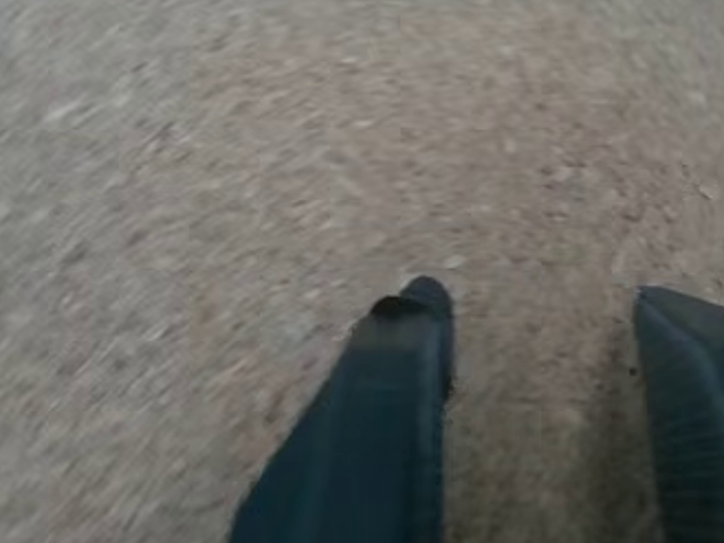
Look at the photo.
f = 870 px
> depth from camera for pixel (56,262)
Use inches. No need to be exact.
I'd estimate 5 in.
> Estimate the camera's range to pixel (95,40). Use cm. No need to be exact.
15 cm.
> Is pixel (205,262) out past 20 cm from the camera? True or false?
False.
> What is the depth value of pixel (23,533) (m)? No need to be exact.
0.10 m, roughly.
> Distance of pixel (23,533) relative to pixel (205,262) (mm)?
Close to 39 mm.
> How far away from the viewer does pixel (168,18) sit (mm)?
It's 152 mm away.
